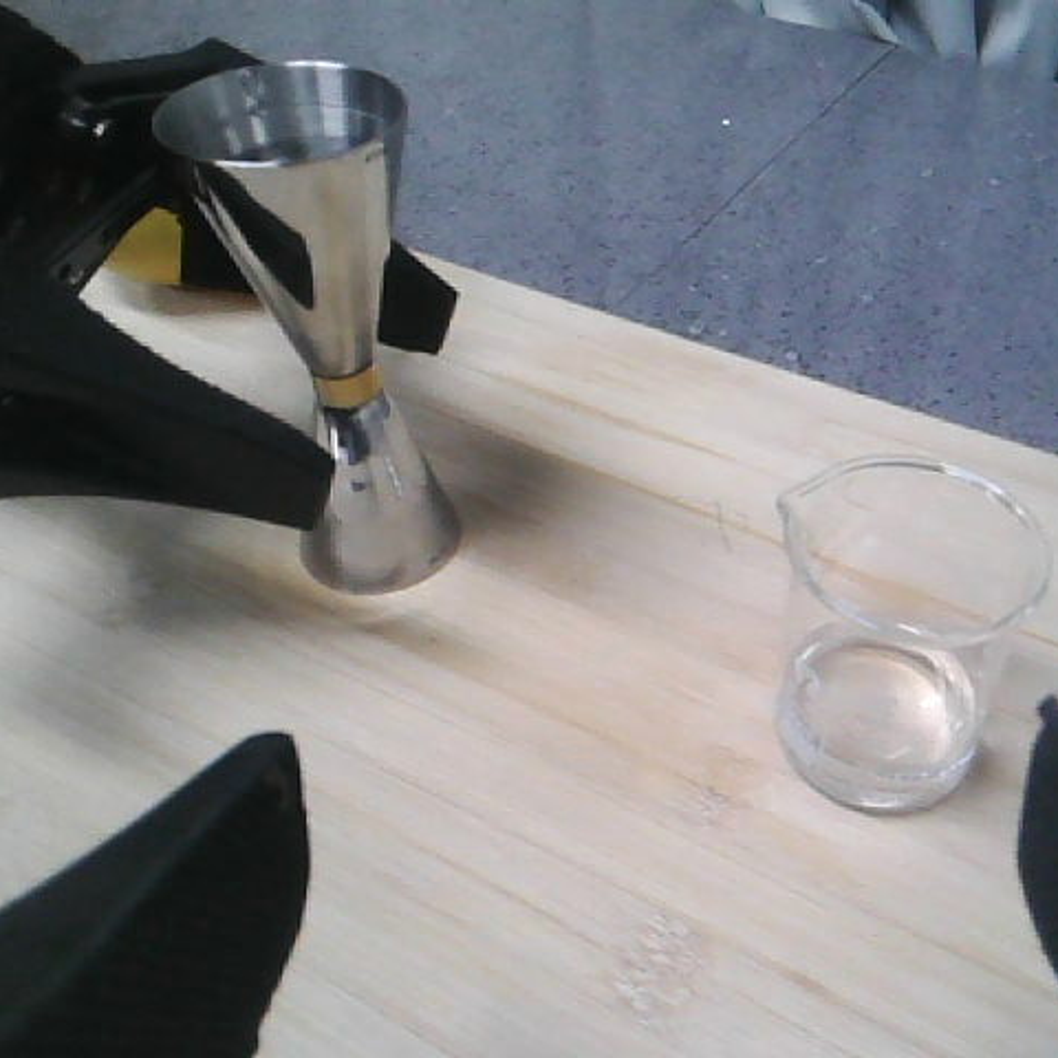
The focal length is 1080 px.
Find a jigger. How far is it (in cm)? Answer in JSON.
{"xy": [285, 148], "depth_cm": 21.1}
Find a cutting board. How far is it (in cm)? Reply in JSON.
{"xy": [574, 858], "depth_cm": 21.7}
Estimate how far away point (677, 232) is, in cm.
43.7
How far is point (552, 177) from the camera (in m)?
0.47
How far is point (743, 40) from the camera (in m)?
0.59
